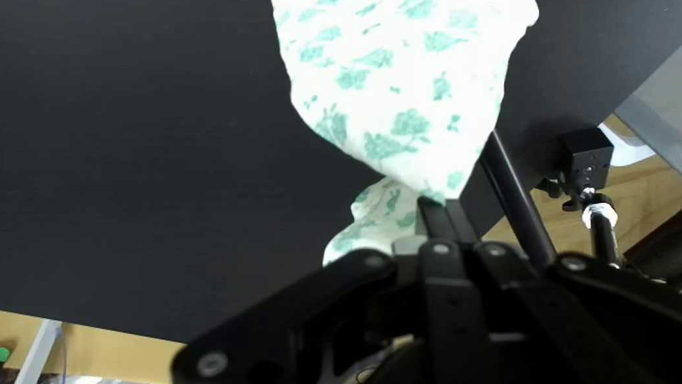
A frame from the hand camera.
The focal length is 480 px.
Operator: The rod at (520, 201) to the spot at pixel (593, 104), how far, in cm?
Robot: Approximately 26.3 cm.
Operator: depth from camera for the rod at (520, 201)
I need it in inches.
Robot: Approximately 12.1 in.
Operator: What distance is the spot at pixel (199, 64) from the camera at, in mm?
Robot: Approximately 436 mm.
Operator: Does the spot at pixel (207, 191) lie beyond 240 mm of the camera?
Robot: Yes.
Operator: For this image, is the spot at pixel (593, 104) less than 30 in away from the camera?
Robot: Yes.
